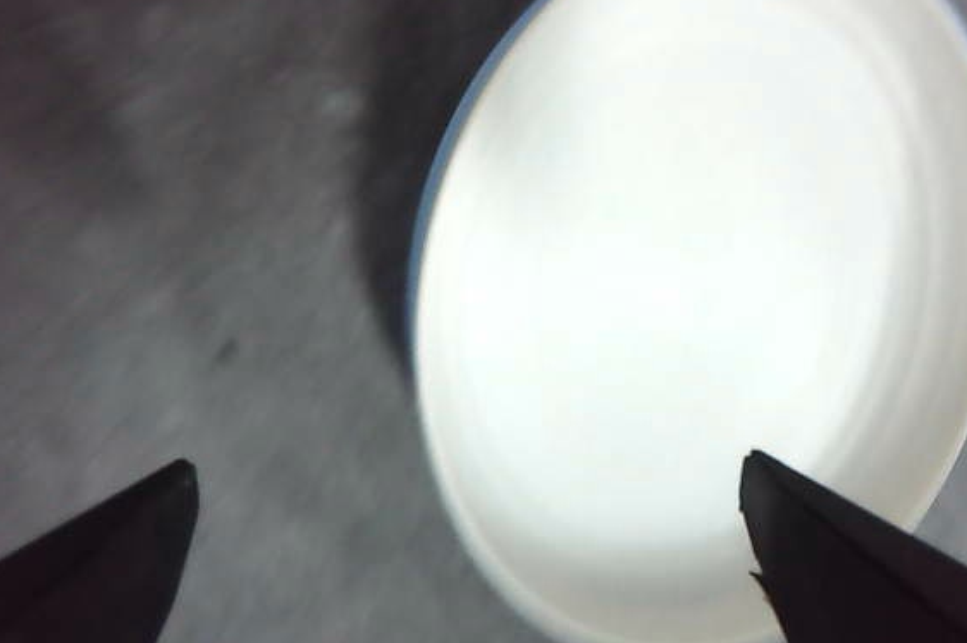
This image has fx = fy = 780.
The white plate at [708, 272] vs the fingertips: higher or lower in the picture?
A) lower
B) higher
B) higher
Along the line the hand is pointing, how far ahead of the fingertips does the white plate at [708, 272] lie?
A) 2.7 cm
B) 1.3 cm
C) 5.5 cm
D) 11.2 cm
D) 11.2 cm
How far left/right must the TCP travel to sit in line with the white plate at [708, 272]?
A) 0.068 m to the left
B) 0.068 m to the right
B) 0.068 m to the right
